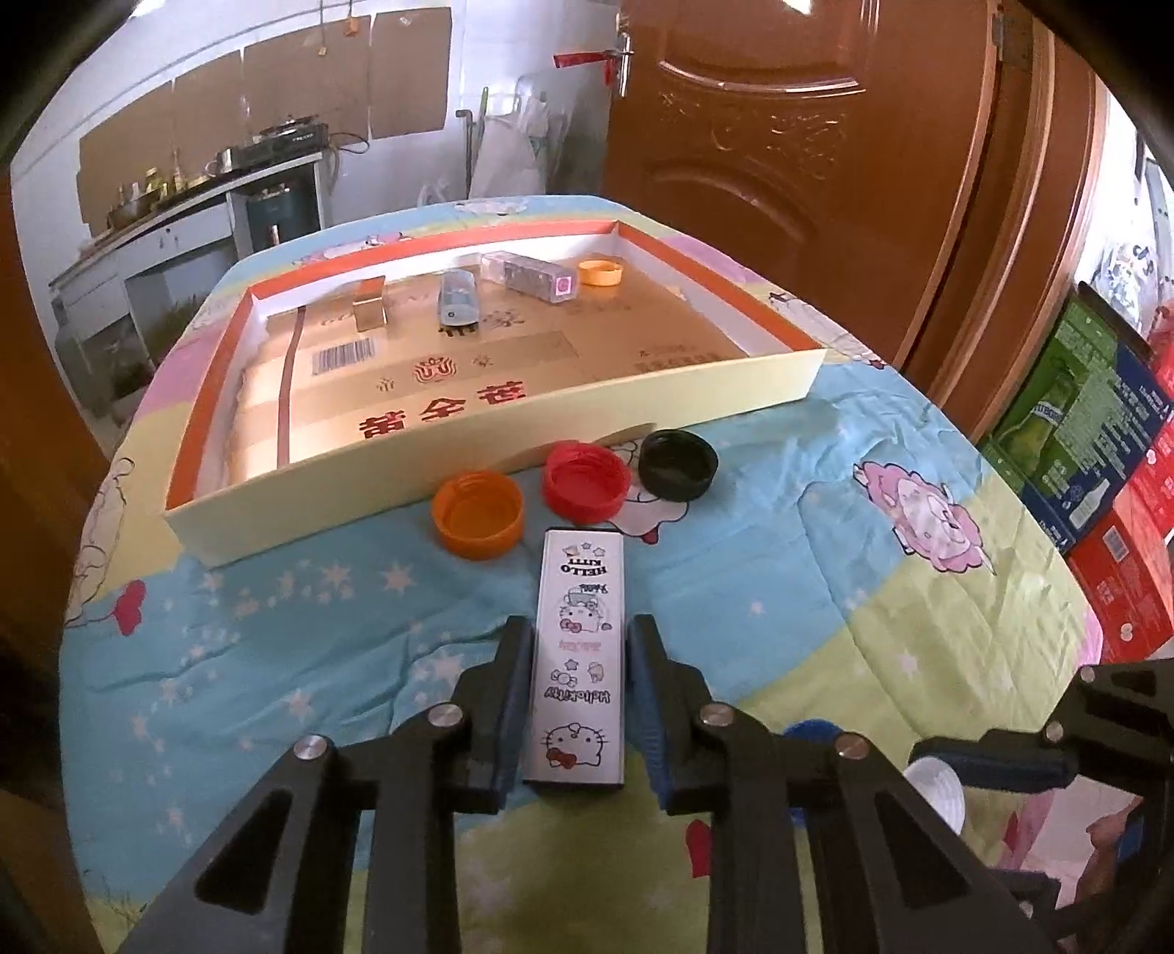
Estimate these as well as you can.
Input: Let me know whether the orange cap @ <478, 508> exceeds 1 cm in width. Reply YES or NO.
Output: YES
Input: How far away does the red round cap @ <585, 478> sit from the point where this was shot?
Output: 16 cm
